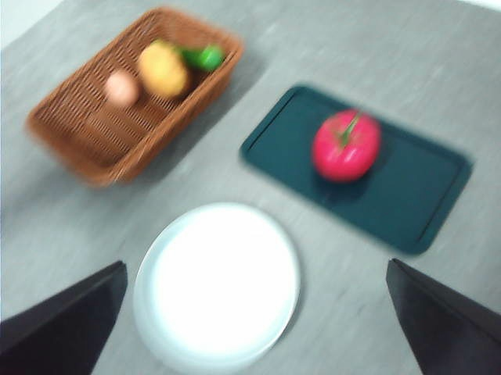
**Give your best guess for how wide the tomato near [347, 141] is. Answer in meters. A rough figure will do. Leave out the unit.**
0.08

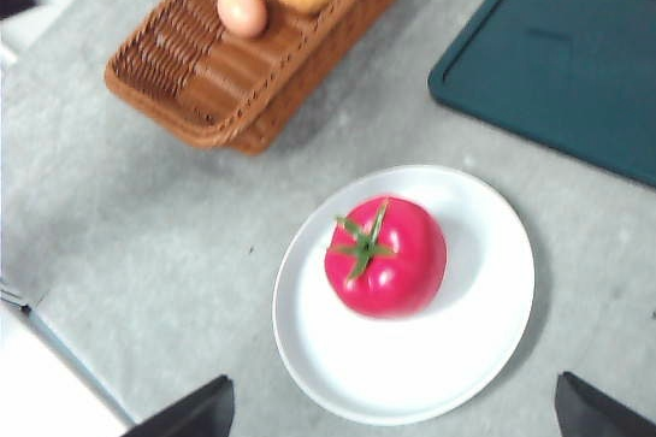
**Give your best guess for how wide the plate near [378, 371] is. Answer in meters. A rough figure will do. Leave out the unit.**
0.18

